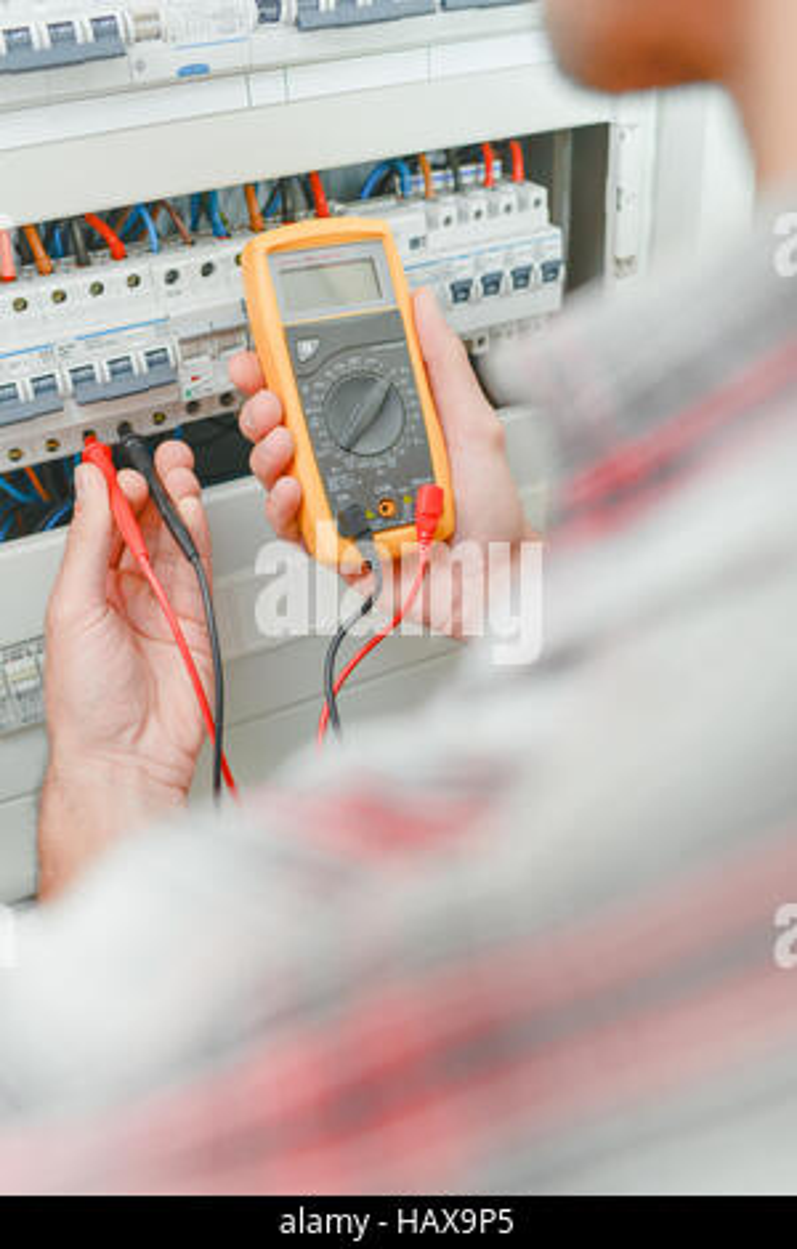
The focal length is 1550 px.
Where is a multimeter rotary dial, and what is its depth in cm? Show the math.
Location: (365, 413)
Opposite edges: (349, 376), (381, 453)
Span in the image = sqrt((381 - 349)**2 + (453 - 376)**2) = 83 px
True span ~ 4.2 cm
Depth = focal length * true span / span in the image = 1550 * 4.2 / 83 = 78.4 cm
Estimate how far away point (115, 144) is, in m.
0.708
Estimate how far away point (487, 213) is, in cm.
82.7
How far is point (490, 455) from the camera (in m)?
0.831
